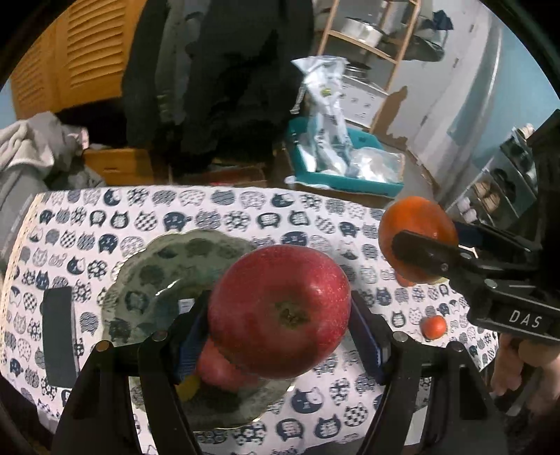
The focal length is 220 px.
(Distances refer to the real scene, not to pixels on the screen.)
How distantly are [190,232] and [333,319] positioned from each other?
27.3cm

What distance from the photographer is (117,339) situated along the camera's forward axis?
0.665ft

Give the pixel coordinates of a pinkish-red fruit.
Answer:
(217, 371)

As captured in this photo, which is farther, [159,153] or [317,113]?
[159,153]

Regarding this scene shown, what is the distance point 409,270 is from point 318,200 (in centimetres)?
27.6

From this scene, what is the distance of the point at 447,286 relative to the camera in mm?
389

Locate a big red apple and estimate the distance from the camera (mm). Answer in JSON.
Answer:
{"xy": [280, 311], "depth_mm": 76}

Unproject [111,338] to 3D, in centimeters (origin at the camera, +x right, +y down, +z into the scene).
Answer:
(-22.5, 13.9, 19.9)

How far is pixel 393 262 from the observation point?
0.424 feet

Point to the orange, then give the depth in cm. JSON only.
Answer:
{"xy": [416, 216], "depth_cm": 11.7}

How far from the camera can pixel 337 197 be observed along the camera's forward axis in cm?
55.6

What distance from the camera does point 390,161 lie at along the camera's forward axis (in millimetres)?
546

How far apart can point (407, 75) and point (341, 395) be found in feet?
6.167

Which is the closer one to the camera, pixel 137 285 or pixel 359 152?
pixel 137 285

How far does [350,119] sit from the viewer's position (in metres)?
0.678

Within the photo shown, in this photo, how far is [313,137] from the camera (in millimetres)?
524

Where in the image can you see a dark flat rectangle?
[60, 336]

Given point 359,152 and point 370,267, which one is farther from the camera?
point 359,152

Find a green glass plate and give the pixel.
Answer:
(154, 280)

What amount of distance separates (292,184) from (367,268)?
0.899 feet

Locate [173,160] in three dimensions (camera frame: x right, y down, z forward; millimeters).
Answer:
(-408, -291, 724)

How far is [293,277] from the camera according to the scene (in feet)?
0.266
